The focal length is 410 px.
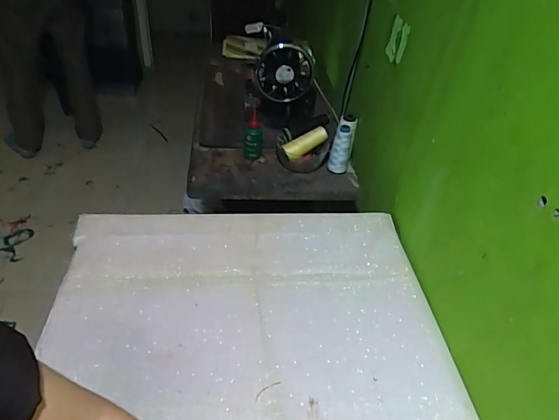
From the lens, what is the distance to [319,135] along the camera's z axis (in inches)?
36.15

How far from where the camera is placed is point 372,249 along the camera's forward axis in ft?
2.468

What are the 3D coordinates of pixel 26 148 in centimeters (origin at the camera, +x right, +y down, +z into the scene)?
(-124.9, -30.3, 200.4)

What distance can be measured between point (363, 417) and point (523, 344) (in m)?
0.220

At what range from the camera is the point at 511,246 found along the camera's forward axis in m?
0.497

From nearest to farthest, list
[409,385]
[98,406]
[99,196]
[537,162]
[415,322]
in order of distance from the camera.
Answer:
[98,406], [537,162], [409,385], [415,322], [99,196]

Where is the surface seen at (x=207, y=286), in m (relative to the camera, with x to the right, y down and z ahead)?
(-0.120, 0.128, 0.676)

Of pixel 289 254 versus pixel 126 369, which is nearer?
pixel 126 369

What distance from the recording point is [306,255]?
73.5 centimetres

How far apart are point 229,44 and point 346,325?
3.798ft

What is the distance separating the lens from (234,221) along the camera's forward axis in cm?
77.8

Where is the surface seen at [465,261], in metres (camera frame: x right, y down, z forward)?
(0.267, 0.073, 0.581)

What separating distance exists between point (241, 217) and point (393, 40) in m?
0.450

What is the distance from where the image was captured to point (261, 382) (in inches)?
22.04

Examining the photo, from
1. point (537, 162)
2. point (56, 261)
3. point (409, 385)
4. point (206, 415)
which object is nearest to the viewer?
point (537, 162)

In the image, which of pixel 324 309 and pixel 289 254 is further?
pixel 289 254

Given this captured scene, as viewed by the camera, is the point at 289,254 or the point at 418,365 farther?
the point at 289,254

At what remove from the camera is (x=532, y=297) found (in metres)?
0.451

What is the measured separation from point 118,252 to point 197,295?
172mm

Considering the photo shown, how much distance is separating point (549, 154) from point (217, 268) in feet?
1.655

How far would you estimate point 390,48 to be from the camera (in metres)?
0.812

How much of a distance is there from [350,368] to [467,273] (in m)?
0.216

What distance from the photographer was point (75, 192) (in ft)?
6.186
